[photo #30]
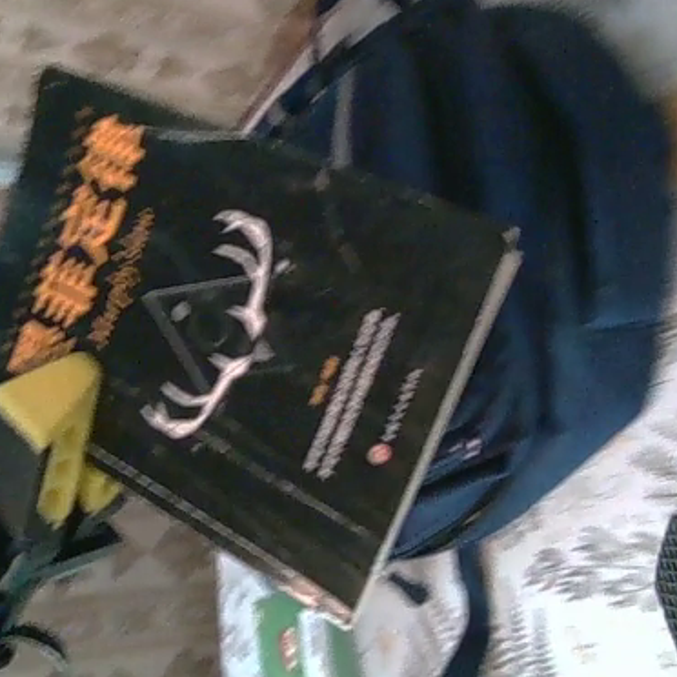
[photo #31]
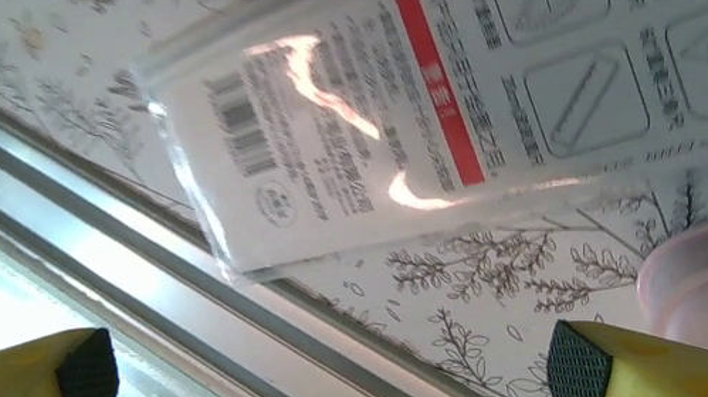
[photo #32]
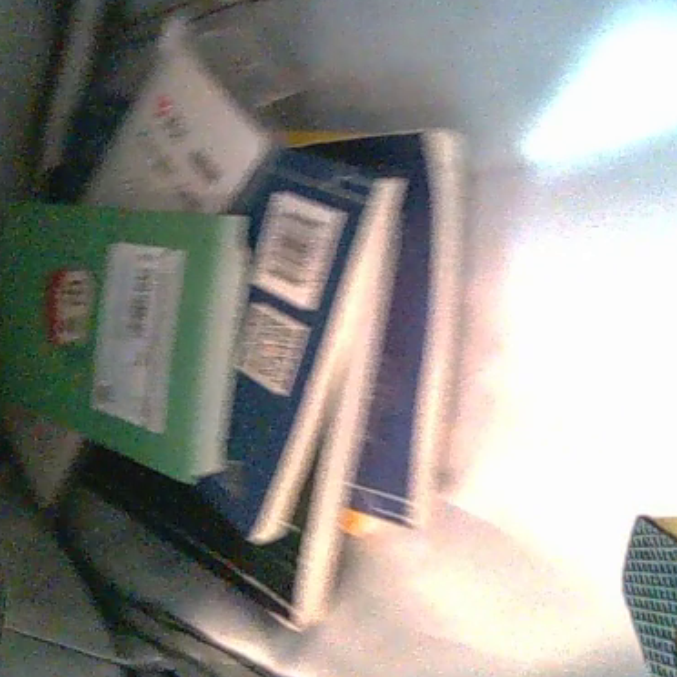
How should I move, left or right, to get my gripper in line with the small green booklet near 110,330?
left

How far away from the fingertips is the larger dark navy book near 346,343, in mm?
134

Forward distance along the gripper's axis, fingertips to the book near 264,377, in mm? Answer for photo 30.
151

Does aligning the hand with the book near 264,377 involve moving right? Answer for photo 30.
no

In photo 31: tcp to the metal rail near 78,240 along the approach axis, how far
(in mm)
120

